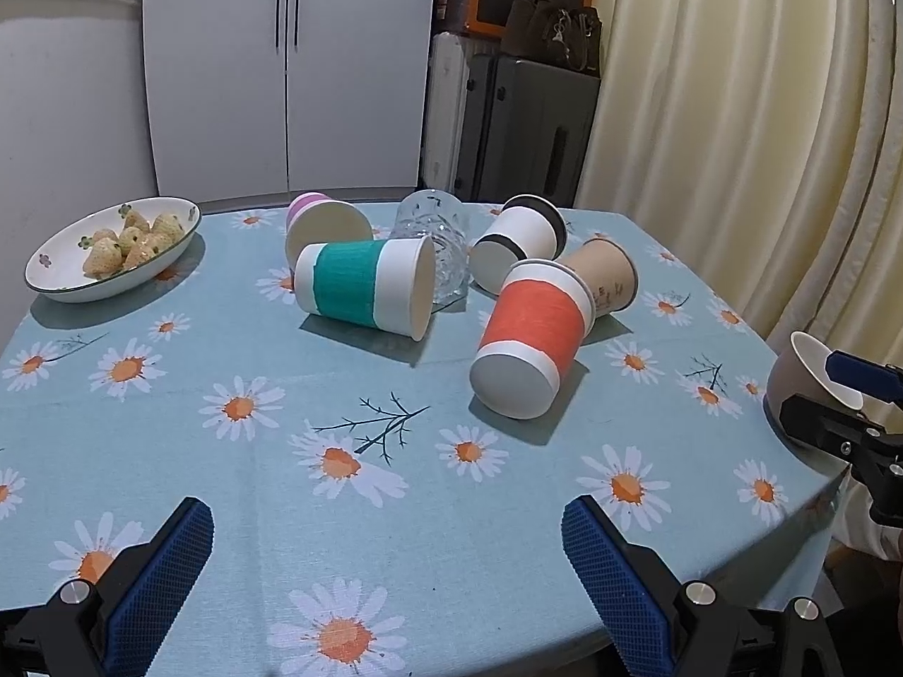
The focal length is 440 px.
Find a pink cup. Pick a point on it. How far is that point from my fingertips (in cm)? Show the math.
Where the fingertips would meet: at (389, 494), depth: about 13.1 cm
Pink cup: at (318, 227), depth: about 33.6 cm
Ahead = object depth - fingertip depth = 33.6 - 13.1 = 20.5 cm
Right of the fingertips: about -5.9 cm
Down from the fingertips: about -16.0 cm
Straight-line distance = sqrt(ahead^2 + right^2 + down^2) = sqrt(20.5^2 + (-5.9)^2 + (-16.0)^2) = 26.7 cm
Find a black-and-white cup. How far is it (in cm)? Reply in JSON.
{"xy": [519, 244], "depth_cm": 34.7}
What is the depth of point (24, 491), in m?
0.197
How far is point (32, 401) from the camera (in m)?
0.250
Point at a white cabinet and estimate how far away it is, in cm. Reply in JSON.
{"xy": [282, 50], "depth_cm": 113.6}
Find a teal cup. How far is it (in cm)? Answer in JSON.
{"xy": [364, 288], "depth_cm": 28.8}
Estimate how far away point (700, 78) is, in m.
0.685
